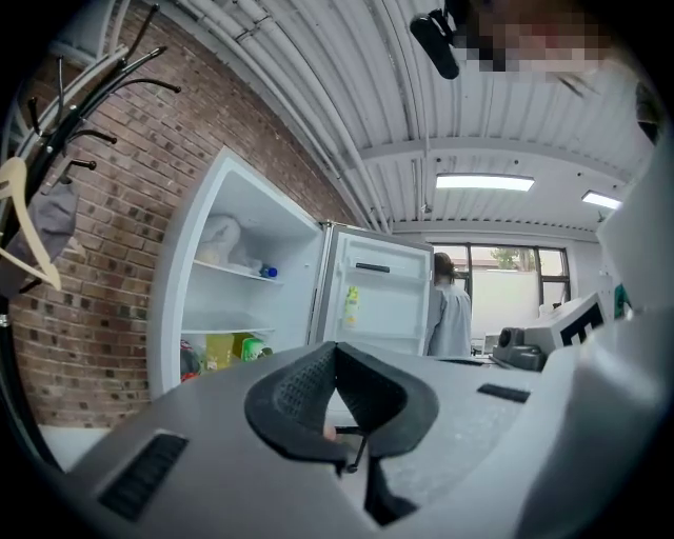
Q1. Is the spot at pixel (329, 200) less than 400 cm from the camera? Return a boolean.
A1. True

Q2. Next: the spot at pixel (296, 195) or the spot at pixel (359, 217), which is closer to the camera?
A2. spot at pixel (296, 195)

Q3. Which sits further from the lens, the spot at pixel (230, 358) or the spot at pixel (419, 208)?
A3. spot at pixel (419, 208)

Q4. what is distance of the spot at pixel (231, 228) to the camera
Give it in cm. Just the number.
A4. 51

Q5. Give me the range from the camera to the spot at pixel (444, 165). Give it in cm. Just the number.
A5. 158

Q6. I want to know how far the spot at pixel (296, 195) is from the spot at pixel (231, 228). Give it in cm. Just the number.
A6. 94

